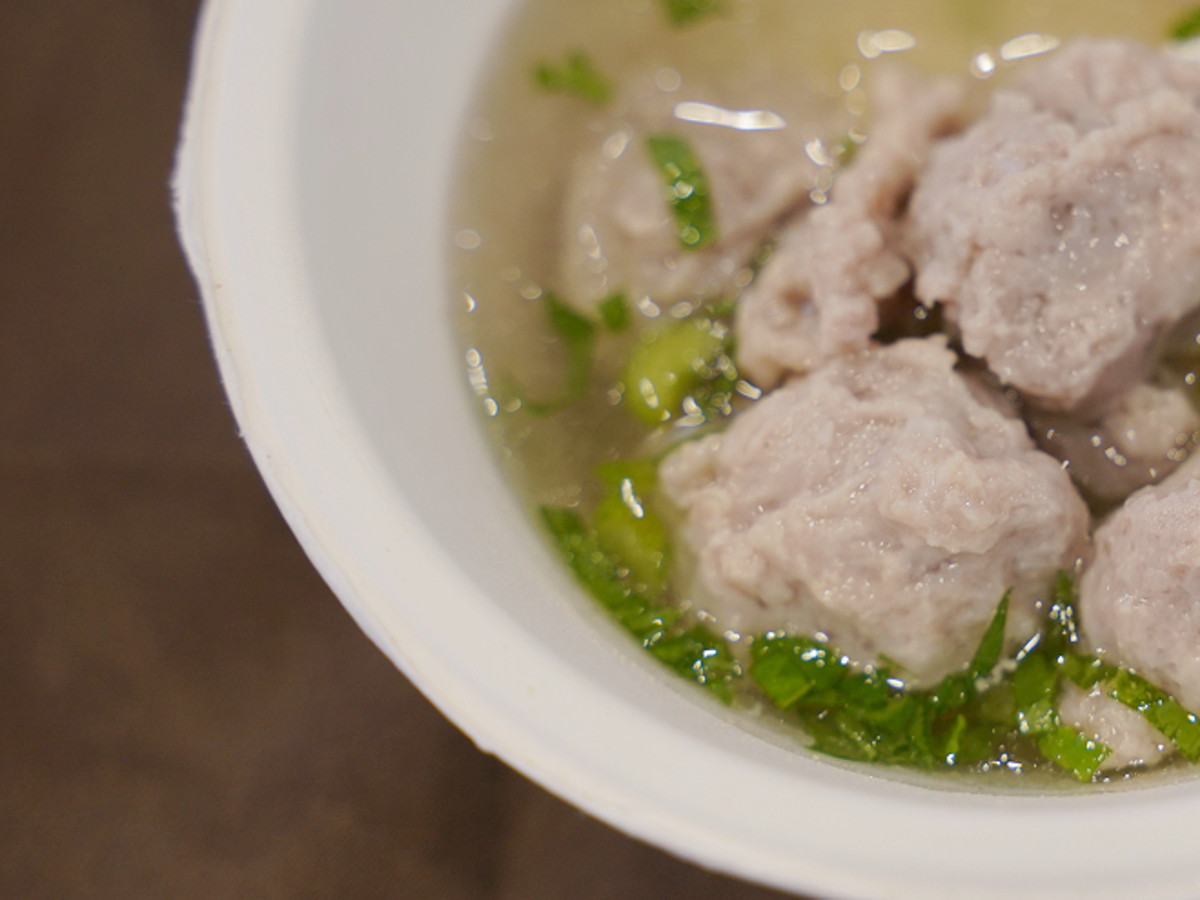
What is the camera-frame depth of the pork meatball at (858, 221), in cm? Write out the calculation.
Edges: (952, 80), (762, 387)
Real size across the line of sight ~ 3.2 cm
Size in pixels = sqrt((952 - 762)**2 + (387 - 80)**2) = 361 px
Focal length ~ 4540 px
Distance from the camera = focal length * real size / size in pixels = 4540 * 3.2 / 361 = 40.2 cm
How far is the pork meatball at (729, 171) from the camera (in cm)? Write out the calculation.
Edges: (571, 176), (831, 176)
Real size across the line of sight ~ 2.3 cm
Size in pixels = 831 - 571 = 260 px
Distance from the camera = focal length * real size / size in pixels = 4540 * 2.3 / 260 = 40.2 cm
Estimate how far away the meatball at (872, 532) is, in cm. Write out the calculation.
Edges: (698, 609), (1020, 419)
Real size across the line of sight ~ 3.2 cm
Size in pixels = sqrt((1020 - 698)**2 + (609 - 419)**2) = 374 px
Distance from the camera = focal length * real size / size in pixels = 4540 * 3.2 / 374 = 38.8 cm
